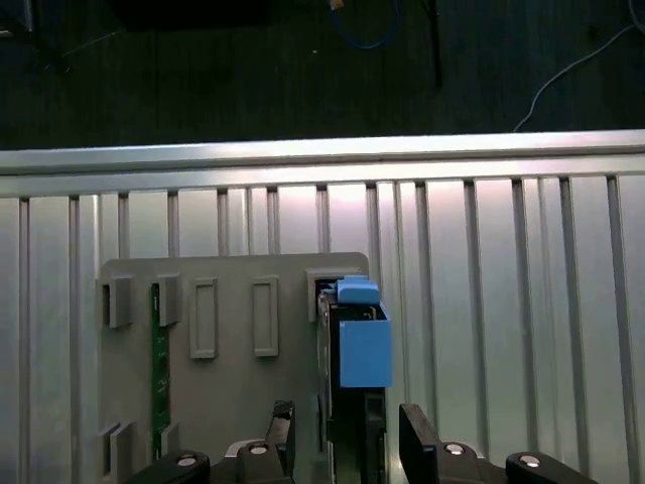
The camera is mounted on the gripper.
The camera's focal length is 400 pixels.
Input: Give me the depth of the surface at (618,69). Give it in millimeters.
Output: 1174 mm.
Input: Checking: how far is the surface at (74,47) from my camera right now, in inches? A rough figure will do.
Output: 44 in.
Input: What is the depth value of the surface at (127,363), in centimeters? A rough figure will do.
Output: 30 cm.
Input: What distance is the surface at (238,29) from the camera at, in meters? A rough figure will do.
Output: 1.13 m.
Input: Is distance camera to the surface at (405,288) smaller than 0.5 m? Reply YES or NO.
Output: YES.
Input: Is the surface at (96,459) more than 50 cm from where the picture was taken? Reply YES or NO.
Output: NO.
